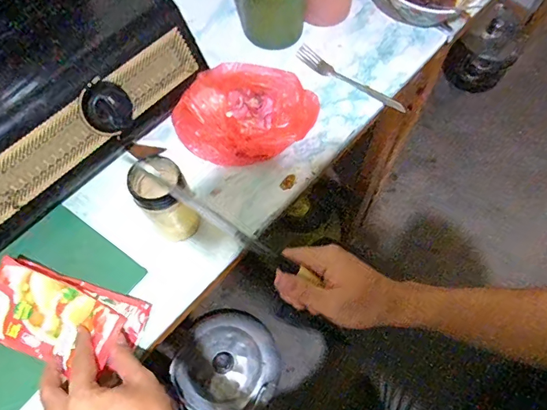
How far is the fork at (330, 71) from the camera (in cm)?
58.8
